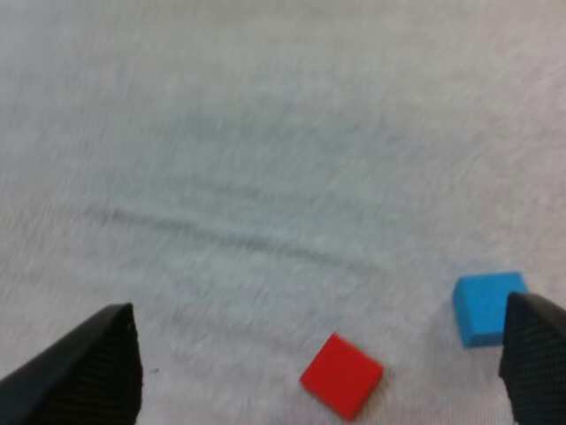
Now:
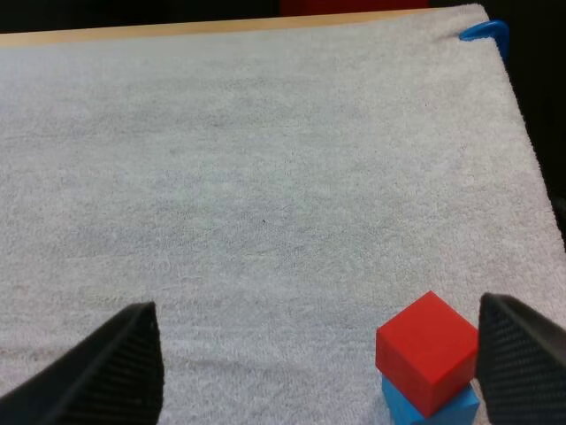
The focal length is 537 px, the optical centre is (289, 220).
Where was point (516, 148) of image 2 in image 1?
out of view
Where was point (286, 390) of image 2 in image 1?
[366, 284]
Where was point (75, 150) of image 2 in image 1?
[181, 21]
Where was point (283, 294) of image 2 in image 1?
[371, 197]
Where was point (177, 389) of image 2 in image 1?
[276, 270]
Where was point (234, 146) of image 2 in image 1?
[336, 32]
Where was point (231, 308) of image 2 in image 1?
[323, 205]
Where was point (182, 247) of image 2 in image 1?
[282, 139]
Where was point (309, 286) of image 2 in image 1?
[395, 193]
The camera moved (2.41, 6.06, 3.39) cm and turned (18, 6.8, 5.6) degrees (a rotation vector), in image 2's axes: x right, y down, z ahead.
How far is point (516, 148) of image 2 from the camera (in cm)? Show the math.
Match in image 1: out of view, so can't triangulate
Depth: about 48.1 cm
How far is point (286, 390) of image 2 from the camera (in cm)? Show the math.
Match in image 1: (366, 284)
Lens distortion: small
Corrected for the turn = (366, 284) rotated by (-18, -6.8, -5.6) degrees = (320, 461)
Disparity in y = 461 - 390 = 71 px
Pixels from centre = 461 - 220 = 241 px
Depth = (focal length * move down - pixels from centre * move ahead) / disparity = (537 * 6.06 - 241 * 3.39) / 71 = (3254.22 - 816.99) / 71 = 2437.23 / 71 = 34.3 cm
